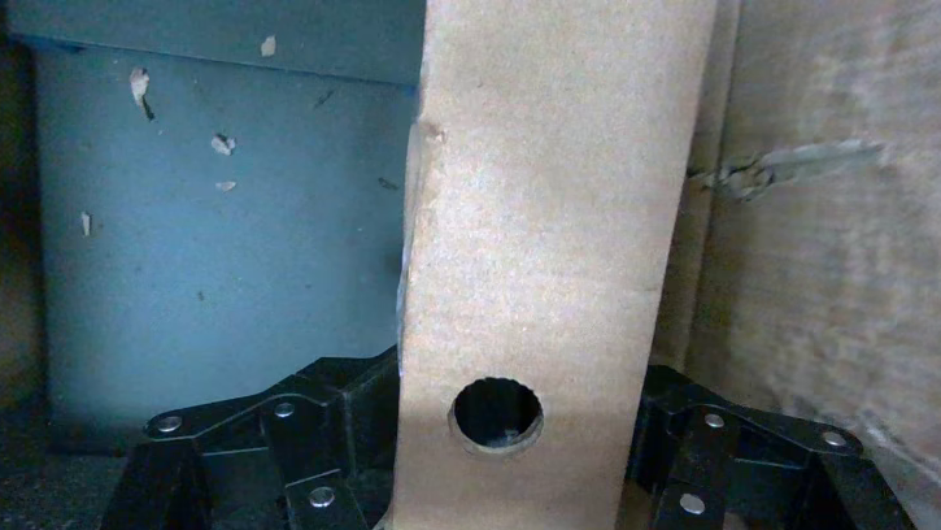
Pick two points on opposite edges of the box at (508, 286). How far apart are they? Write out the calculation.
Real size ≈ 5.3 cm
Opposite edges: (404, 275), (658, 304)
Apparent size = √((658 - 404)² + (304 - 275)²) = 256 px
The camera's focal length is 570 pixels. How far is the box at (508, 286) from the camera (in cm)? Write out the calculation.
Depth = focal length · real size / apparent size = 570 · 5.3 / 256 = 11.8 cm
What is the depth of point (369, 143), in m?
0.257
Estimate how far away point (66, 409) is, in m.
0.275
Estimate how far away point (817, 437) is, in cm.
10.7
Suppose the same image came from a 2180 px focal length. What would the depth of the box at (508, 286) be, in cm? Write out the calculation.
Depth = focal length · real size / apparent size = 2180 · 5.3 / 256 = 45.1 cm
